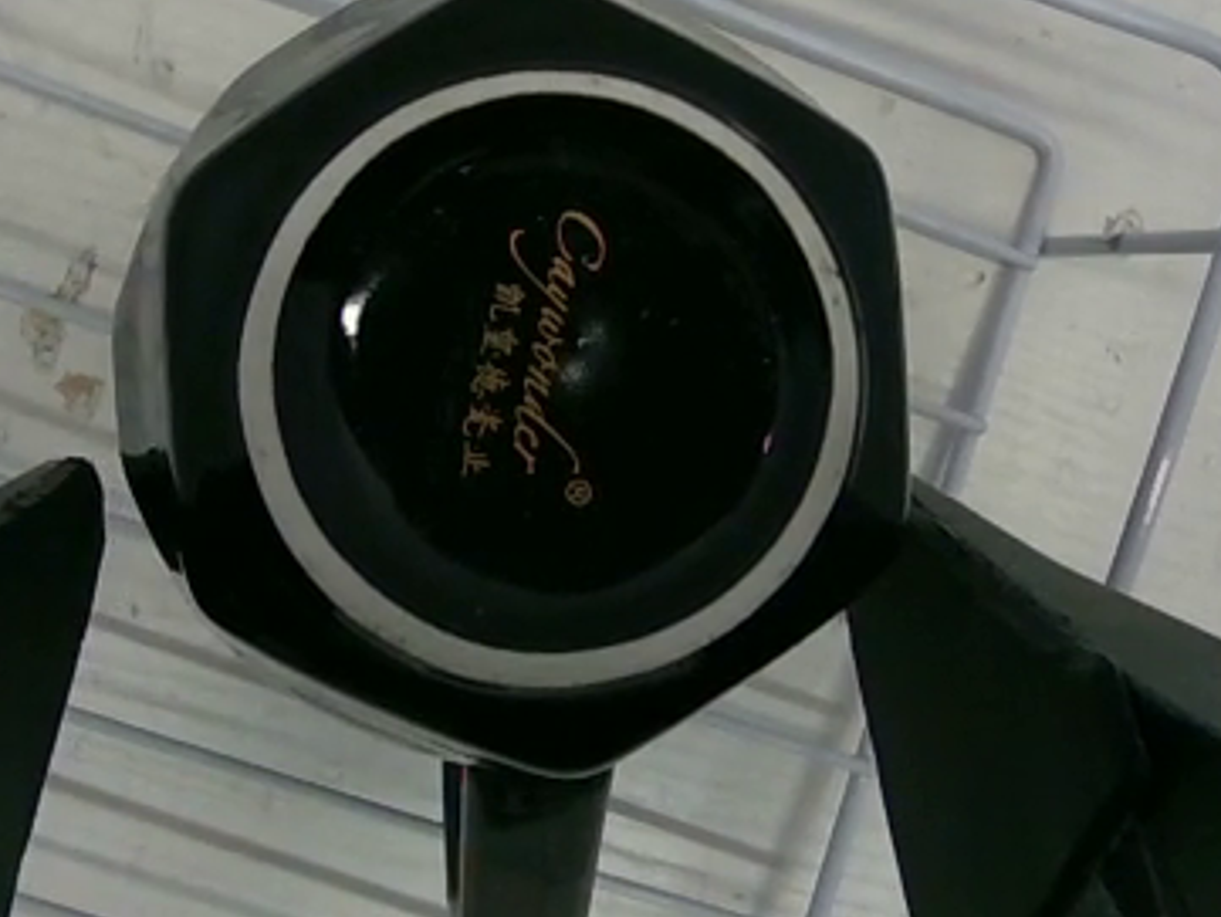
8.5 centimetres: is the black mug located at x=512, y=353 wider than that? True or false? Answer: false
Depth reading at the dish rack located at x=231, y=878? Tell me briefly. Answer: 22.4 centimetres from the camera.
